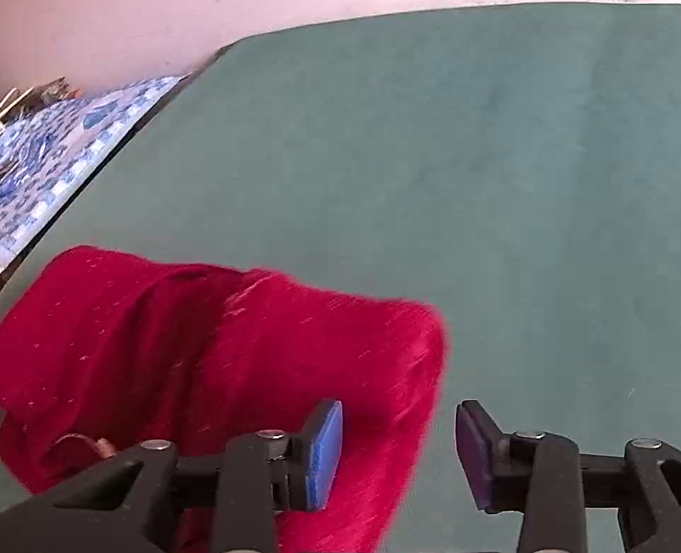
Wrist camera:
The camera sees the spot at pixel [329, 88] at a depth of 20 in.
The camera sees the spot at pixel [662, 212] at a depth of 10 in.
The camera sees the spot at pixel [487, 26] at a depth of 19 in.
